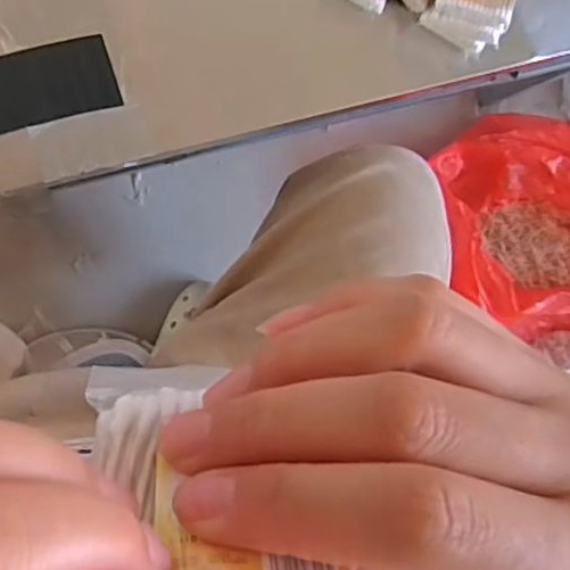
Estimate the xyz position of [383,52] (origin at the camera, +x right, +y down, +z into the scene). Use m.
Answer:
(0.083, -0.209, 0.635)

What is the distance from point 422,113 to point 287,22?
1.842 feet

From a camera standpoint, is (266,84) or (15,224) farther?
(15,224)

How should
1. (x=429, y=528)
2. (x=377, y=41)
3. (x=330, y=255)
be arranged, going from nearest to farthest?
(x=429, y=528)
(x=330, y=255)
(x=377, y=41)

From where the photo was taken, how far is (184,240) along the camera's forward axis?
1.024m

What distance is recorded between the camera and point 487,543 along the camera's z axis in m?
0.132

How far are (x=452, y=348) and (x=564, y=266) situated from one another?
3.415 ft

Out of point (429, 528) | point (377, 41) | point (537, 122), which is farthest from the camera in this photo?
point (537, 122)

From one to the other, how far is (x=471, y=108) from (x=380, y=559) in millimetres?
1100

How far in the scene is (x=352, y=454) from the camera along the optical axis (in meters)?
0.144

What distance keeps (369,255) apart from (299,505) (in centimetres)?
43.5

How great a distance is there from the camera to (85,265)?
0.961 meters

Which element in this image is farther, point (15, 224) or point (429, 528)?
point (15, 224)

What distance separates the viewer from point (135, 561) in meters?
0.120

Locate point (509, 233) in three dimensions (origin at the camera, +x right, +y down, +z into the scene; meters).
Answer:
(0.315, -0.080, 1.109)

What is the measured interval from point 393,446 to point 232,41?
51.8cm

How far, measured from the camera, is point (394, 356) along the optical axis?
16.1cm

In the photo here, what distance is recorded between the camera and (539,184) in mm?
1070

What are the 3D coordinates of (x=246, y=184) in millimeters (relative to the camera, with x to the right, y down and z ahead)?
(-65, -153, 1042)

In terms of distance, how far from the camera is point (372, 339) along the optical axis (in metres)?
0.162

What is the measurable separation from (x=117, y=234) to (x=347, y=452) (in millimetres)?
882

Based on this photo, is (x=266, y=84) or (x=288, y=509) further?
(x=266, y=84)

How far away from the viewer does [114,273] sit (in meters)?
0.981
